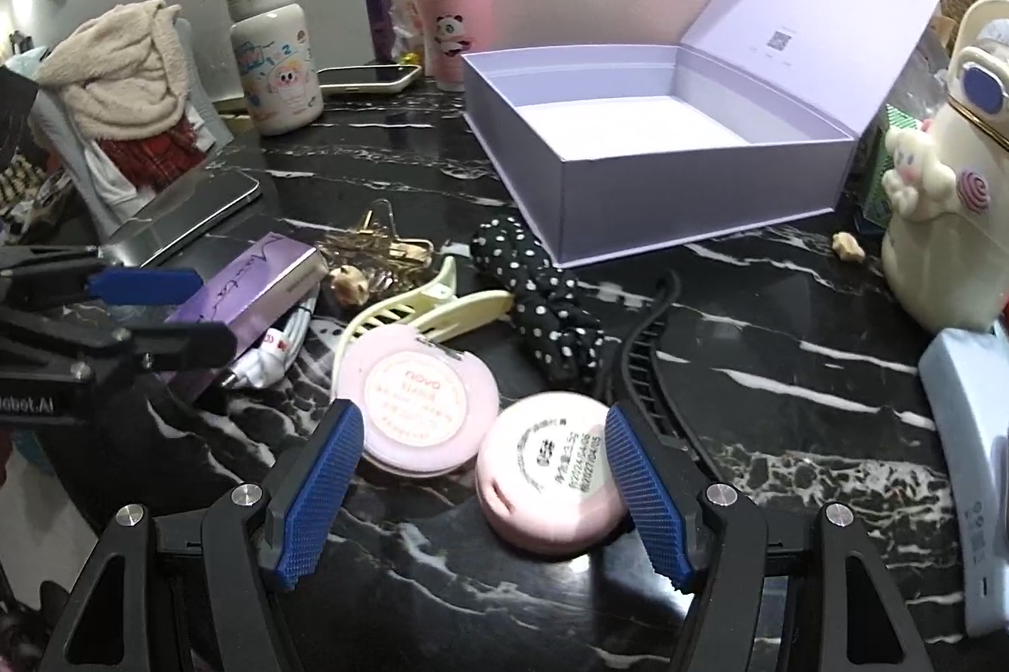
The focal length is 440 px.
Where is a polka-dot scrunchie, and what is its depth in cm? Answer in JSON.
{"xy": [562, 336], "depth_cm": 15.4}
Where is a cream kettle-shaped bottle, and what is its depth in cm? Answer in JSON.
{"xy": [270, 32], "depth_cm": 31.7}
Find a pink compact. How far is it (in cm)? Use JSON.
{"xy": [428, 400], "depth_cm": 13.5}
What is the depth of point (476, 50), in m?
0.397
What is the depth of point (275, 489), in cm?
7.3
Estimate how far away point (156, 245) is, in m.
0.251
